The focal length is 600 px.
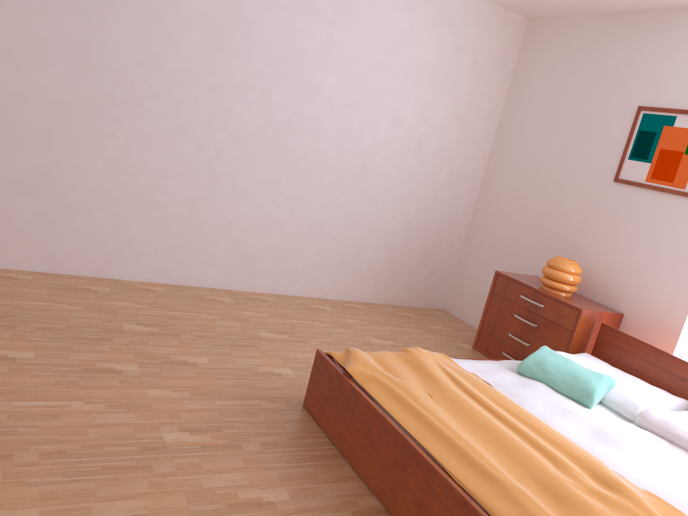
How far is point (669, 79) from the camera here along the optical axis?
383cm

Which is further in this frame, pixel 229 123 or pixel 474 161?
pixel 474 161

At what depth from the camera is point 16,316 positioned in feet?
10.1

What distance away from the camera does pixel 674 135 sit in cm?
375

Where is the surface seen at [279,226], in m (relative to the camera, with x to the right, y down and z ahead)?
(-0.49, -0.23, 4.48)

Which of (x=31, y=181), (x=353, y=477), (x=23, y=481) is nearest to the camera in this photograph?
(x=23, y=481)

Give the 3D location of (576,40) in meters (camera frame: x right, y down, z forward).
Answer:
(1.76, -1.64, 4.51)

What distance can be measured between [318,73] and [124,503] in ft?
10.5

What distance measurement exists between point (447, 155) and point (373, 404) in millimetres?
3070

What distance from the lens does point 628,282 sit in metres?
3.91

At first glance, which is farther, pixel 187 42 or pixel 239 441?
pixel 187 42

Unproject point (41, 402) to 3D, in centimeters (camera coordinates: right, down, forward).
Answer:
(-120, 57, 236)

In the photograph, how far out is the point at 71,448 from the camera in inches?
83.3

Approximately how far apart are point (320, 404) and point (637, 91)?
3039 millimetres

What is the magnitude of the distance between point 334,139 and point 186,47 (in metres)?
1.23

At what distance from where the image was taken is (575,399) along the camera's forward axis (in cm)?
296

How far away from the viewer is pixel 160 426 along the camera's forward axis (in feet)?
7.85

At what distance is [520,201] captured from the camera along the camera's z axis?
4.82 meters

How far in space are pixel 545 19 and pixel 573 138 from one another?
111 centimetres

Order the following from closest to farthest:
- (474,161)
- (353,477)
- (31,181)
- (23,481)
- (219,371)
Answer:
(23,481)
(353,477)
(219,371)
(31,181)
(474,161)

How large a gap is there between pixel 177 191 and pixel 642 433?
310cm

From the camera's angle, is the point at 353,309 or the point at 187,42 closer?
the point at 187,42

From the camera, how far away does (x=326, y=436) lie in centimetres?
265
